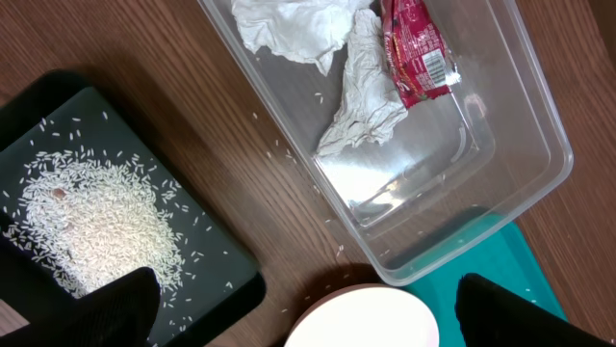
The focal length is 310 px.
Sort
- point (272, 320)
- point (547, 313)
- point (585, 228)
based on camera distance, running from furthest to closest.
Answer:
point (585, 228), point (272, 320), point (547, 313)

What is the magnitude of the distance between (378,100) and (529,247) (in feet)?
0.906

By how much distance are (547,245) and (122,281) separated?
0.472m

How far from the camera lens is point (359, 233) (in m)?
0.350

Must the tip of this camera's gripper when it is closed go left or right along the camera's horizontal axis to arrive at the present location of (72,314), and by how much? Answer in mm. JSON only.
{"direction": "left", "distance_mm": 48}

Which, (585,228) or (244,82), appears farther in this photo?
(585,228)

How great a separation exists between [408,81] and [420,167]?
0.104 meters

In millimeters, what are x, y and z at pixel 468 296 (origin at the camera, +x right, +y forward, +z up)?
(46, 90, -35)

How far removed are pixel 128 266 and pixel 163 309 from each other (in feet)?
0.198

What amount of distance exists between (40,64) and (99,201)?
13.3 cm

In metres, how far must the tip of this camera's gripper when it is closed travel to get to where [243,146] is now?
0.238

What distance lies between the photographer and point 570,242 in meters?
0.395

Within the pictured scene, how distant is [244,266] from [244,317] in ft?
0.208

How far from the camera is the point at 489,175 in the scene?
1.163ft

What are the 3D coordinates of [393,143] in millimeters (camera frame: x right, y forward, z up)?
(89, 332, 33)

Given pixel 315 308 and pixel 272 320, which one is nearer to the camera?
pixel 315 308

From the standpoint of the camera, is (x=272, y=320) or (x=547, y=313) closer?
(x=547, y=313)

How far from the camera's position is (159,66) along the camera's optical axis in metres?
0.291

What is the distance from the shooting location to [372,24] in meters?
0.291

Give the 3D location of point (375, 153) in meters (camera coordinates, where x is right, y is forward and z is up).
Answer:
(0.070, 0.330, 0.022)

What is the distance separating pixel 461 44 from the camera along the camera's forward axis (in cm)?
28.6

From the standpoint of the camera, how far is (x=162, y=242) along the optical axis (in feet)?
1.042

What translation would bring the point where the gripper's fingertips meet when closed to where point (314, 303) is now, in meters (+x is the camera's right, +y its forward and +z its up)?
(0.007, 0.264, -0.114)

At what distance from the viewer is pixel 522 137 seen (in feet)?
0.920

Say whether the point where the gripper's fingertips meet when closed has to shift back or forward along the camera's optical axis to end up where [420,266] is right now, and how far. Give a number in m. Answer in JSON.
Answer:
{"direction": "forward", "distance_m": 0.161}

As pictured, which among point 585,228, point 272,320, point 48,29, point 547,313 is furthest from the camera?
point 585,228

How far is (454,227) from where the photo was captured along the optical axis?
0.367 meters
